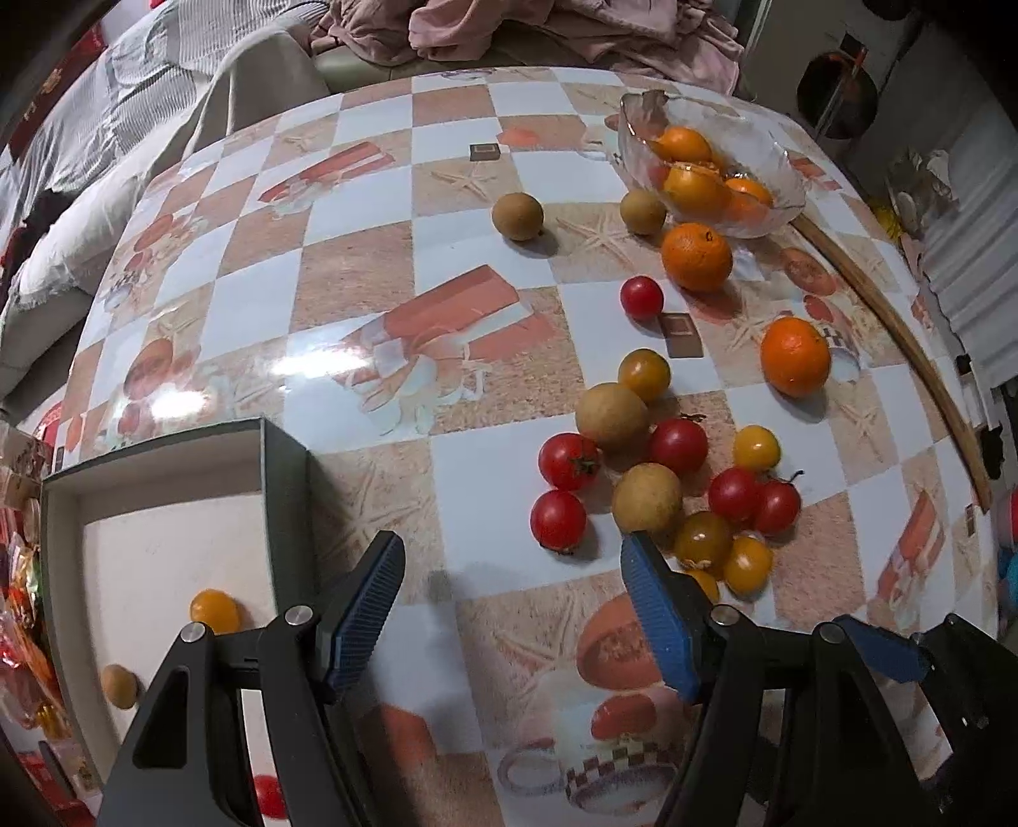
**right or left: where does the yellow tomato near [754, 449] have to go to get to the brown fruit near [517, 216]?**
left

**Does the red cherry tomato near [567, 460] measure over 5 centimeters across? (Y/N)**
N

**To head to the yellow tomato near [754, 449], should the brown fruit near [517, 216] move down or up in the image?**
down

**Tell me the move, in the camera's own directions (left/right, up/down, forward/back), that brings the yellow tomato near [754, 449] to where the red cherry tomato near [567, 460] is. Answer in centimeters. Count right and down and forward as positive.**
-7.7, 0.3, -0.5

